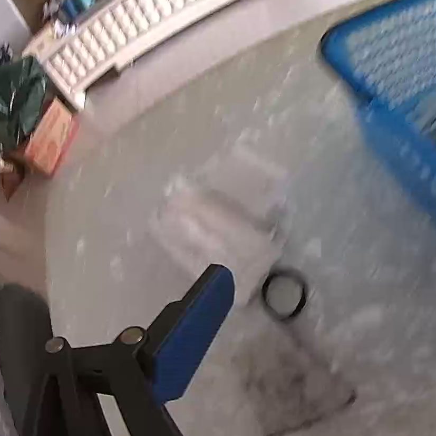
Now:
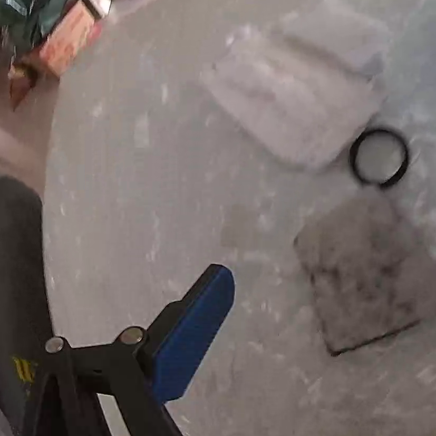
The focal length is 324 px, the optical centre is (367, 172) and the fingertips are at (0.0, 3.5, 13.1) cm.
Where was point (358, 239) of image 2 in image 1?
[272, 359]
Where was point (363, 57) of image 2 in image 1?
[266, 205]
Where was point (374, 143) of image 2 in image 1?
[279, 283]
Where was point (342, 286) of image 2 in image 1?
[266, 392]
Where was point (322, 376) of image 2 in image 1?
out of view
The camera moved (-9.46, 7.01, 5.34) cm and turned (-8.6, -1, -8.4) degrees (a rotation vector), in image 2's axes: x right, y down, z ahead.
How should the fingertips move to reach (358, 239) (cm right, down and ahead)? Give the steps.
Match in image 1: (272, 359)
Lens distortion: too large to triangulate
Estimated depth ≈ 22.0 cm
Right of the camera = (x − centre x) × depth ÷ focal length = (358 − 367) × 22.0 ÷ 324 = -0.6 cm
Down from the camera = (y − centre y) × depth ÷ focal length = (239 − 172) × 22.0 ÷ 324 = 4.5 cm
From the fingertips = (right, down, depth) − fingertips = (-0.6, 4.5, 22.0) − (0.0, 3.5, 13.1) = (-0.6, 1.0, 8.9) cm
Would closing now pinch that exact spot? no
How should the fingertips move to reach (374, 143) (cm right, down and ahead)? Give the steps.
Match in image 1: (279, 283)
Lens distortion: too large to triangulate
Estimated depth ≈ 25.1 cm
Right of the camera = (x − centre x) × depth ÷ focal length = (374 − 367) × 25.1 ÷ 324 = 0.5 cm
Down from the camera = (y − centre y) × depth ÷ focal length = (143 − 172) × 25.1 ÷ 324 = -2.2 cm
From the fingertips = (right, down, depth) − fingertips = (0.5, -2.2, 25.1) − (0.0, 3.5, 13.1) = (0.5, -5.7, 12.0) cm
Would closing now pinch that exact spot? no
